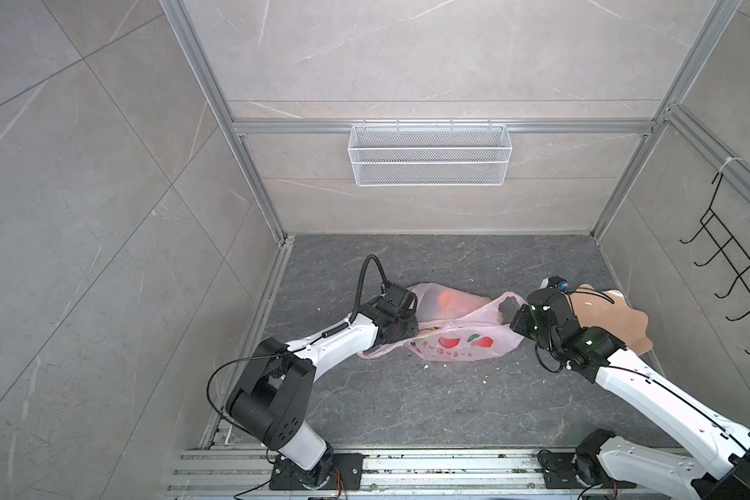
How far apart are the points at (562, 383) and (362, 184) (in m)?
0.783
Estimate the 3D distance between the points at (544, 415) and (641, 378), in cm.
40.4
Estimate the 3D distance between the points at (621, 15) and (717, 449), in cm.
86.9
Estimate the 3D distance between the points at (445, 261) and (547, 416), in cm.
55.5
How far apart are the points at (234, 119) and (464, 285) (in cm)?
83.4
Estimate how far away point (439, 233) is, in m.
1.249
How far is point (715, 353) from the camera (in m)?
0.783
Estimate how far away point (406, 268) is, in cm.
113.1
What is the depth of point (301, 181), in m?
1.093
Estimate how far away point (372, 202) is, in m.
1.172
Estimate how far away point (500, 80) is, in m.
0.856
